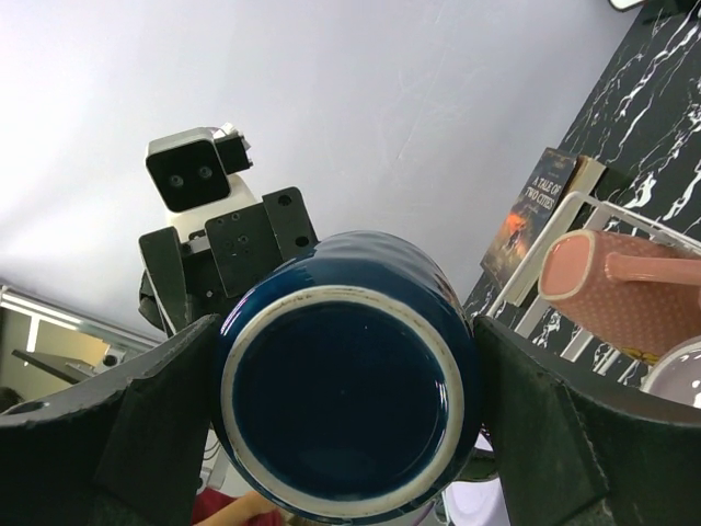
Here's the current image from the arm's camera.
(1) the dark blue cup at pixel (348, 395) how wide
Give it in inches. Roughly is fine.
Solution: Probably around 3 in.
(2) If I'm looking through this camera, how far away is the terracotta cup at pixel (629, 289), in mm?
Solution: The camera is 252 mm from the terracotta cup at pixel (629, 289).
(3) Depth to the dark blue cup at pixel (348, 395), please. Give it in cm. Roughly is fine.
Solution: Around 12 cm.
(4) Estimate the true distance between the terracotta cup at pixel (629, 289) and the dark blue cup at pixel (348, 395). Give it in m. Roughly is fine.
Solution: About 0.21 m.
